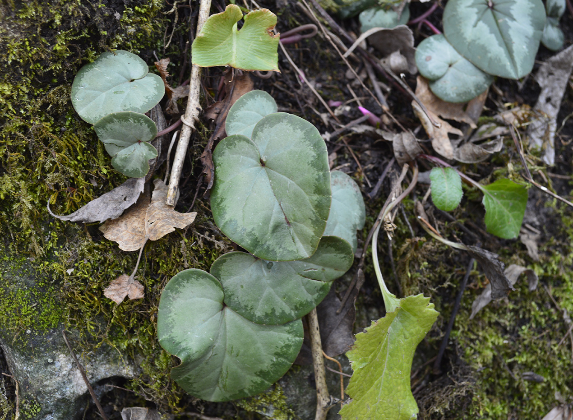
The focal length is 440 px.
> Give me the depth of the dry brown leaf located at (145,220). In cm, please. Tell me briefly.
Measured from the camera, the dry brown leaf located at (145,220) is 15.6 centimetres away.
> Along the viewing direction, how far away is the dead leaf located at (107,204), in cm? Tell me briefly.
Looking through the camera, the dead leaf located at (107,204) is about 15.7 centimetres away.
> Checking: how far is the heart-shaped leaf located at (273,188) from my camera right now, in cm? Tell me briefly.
Along the camera's viewing axis, the heart-shaped leaf located at (273,188) is 15.0 centimetres out.
